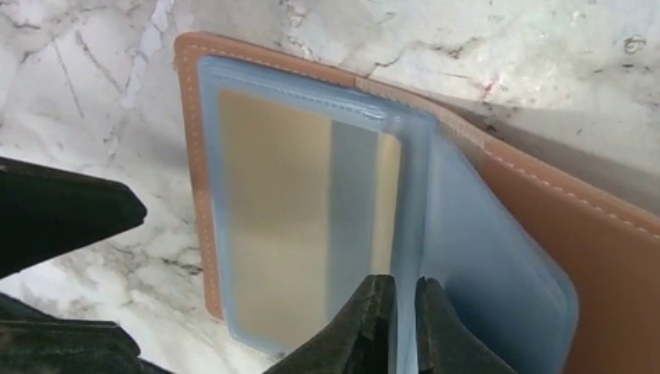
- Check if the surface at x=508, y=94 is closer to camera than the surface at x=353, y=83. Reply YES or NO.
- YES
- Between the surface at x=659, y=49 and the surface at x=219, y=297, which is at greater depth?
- The surface at x=219, y=297
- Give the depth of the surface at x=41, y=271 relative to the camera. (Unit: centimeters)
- 33.4 cm
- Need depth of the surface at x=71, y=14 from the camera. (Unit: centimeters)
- 22.2 cm
